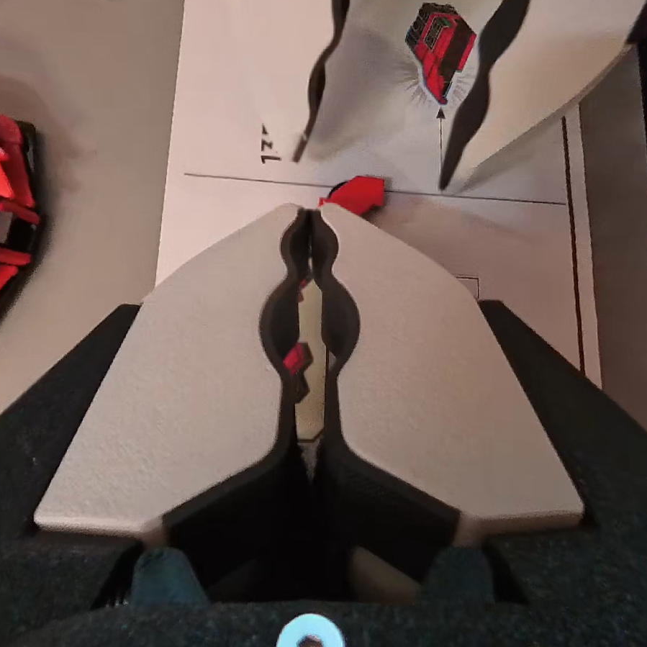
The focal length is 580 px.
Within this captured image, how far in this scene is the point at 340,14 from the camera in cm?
11.1

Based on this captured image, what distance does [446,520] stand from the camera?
0.068 meters

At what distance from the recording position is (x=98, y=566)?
64mm

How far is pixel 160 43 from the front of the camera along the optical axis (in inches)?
6.42

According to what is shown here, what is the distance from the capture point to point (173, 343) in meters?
0.089
